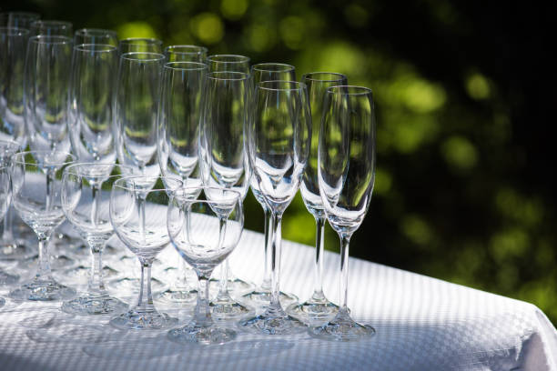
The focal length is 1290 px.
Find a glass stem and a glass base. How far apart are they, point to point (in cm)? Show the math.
Glass stem: at (276, 262), depth ≈ 116.7 cm
Glass base: at (273, 324), depth ≈ 114.5 cm
Difference in the image plane ≈ 5.4 cm
Depth difference = 116.7 - 114.5 = 2.2 cm
Total distance = √(difference in the image plane² + depth difference²) = √(5.4² + 2.2²) = 5.8 cm
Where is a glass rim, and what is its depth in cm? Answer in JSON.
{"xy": [153, 177], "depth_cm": 113.4}
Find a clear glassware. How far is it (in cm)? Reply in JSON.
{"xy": [278, 175], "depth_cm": 112.3}
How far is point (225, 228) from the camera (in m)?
1.07
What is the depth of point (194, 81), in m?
1.20
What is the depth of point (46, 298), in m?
1.19
